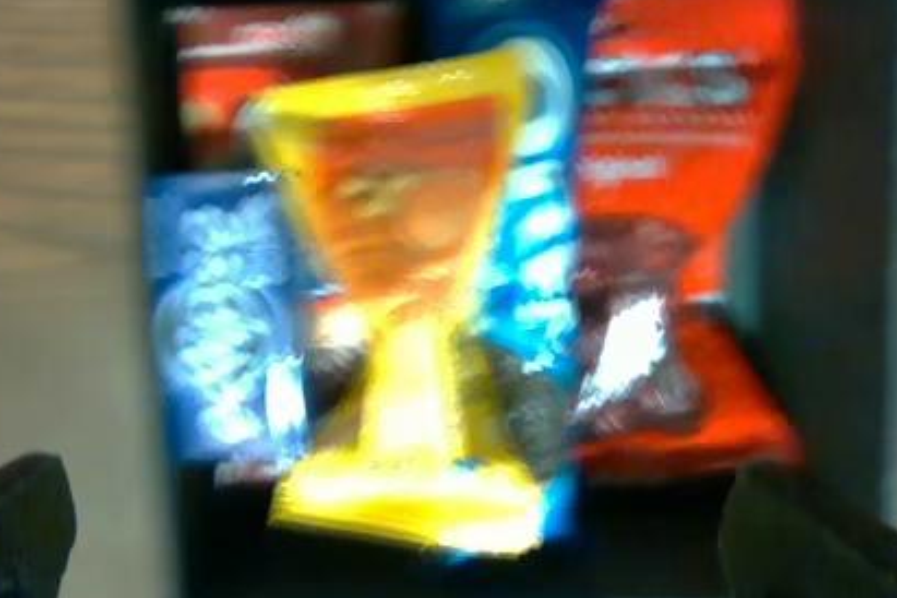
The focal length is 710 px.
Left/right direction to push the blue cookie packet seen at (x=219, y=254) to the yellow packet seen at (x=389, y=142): right.
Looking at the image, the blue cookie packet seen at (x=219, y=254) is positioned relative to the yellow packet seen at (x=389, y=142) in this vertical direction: down.
